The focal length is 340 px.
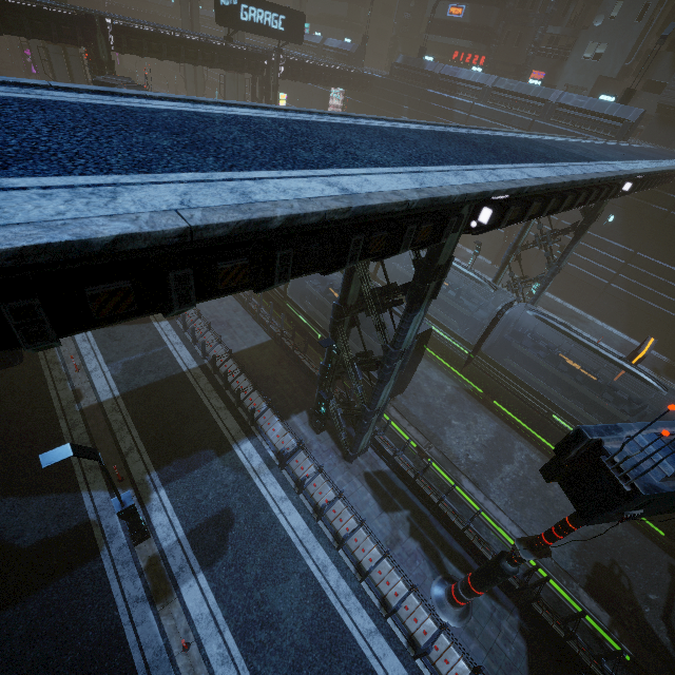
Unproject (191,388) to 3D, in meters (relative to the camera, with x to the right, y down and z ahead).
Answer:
(-6.90, 2.42, 15.94)

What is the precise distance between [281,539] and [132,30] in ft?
108

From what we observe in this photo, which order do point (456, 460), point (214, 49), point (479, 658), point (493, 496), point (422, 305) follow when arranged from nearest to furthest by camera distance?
1. point (422, 305)
2. point (479, 658)
3. point (493, 496)
4. point (456, 460)
5. point (214, 49)

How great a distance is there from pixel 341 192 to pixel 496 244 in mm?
34686

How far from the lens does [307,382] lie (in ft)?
57.7

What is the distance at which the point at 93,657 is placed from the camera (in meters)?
8.95

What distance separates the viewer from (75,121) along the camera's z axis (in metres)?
3.77

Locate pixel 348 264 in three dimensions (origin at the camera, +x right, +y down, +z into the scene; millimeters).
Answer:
(178, -1176, 5414)

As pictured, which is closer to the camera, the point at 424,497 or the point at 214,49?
the point at 424,497

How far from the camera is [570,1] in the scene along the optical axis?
113 ft

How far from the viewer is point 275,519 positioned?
486 inches

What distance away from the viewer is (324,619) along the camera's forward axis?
1044cm

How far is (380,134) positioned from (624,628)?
18.2m

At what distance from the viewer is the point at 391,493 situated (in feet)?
45.7

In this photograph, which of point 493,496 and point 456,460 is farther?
point 456,460

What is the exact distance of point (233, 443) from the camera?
14.3m

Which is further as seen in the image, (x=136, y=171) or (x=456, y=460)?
(x=456, y=460)

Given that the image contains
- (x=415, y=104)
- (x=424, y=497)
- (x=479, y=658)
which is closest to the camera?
(x=479, y=658)

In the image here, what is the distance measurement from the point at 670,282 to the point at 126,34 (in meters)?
42.9

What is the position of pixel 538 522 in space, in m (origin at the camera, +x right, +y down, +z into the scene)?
(9.12, 8.40, 15.31)

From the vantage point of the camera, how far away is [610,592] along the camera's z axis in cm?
1364

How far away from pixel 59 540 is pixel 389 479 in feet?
38.1

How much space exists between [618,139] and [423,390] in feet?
79.1
